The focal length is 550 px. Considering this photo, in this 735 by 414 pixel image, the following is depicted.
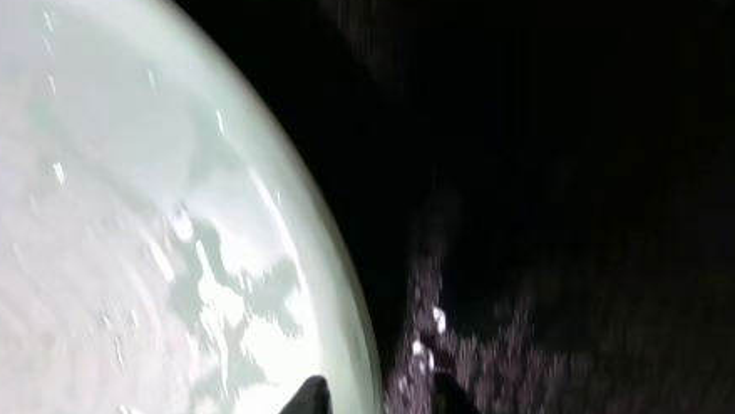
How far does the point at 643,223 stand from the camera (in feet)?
0.328

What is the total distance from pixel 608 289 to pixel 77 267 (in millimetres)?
112

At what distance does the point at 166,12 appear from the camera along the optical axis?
0.099 metres

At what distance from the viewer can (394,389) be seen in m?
0.117

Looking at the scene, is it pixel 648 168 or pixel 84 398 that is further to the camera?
pixel 84 398

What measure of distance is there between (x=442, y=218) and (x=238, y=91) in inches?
1.80

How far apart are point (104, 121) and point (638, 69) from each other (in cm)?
10.1

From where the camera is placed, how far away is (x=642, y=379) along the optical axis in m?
0.111

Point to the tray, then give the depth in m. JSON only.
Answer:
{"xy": [645, 257], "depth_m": 0.102}

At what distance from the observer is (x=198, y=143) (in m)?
0.107

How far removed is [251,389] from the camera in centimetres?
11.9

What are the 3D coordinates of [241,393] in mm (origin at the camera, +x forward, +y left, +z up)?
(120, 28, -41)

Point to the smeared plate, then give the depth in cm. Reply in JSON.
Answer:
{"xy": [59, 223], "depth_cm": 11.7}

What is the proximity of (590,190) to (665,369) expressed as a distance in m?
0.043

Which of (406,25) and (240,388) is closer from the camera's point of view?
(406,25)

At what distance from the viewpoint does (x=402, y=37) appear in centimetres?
9.5

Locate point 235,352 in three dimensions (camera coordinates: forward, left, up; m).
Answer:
(0.118, 0.029, -0.032)

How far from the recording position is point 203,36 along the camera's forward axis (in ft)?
0.330
